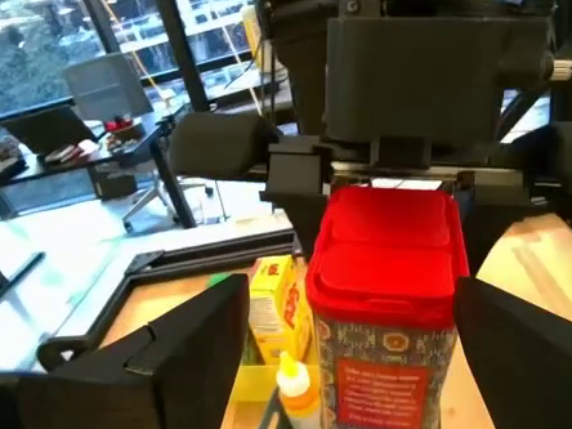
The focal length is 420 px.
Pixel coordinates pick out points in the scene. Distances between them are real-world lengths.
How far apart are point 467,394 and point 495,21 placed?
402 mm

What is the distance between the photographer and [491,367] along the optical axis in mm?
85

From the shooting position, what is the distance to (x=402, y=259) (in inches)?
4.71

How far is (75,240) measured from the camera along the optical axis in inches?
123.26

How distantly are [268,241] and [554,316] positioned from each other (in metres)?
0.68

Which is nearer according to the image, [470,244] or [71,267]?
[470,244]

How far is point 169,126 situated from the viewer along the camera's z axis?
2.25 meters

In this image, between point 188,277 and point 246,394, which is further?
point 188,277

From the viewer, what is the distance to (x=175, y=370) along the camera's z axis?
65mm

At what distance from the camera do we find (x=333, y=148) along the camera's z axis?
0.574 ft

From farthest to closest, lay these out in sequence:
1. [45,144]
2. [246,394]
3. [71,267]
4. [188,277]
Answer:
[71,267] → [45,144] → [188,277] → [246,394]

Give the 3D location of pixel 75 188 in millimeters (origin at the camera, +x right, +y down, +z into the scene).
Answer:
(-1825, -223, 3734)

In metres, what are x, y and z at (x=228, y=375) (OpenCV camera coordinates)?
(-0.012, 0.035, 0.091)

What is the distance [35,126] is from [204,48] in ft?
4.23

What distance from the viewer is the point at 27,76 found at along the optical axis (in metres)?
3.28

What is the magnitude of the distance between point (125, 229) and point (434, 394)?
3163mm

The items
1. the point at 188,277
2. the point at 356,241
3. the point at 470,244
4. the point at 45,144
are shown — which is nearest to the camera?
the point at 356,241

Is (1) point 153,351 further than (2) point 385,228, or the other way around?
(2) point 385,228

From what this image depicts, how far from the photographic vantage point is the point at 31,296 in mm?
2592

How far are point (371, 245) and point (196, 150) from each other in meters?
0.09

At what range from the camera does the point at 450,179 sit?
0.17m

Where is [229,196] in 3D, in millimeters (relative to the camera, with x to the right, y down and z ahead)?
(-384, -125, 2940)

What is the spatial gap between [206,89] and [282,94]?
0.23 m
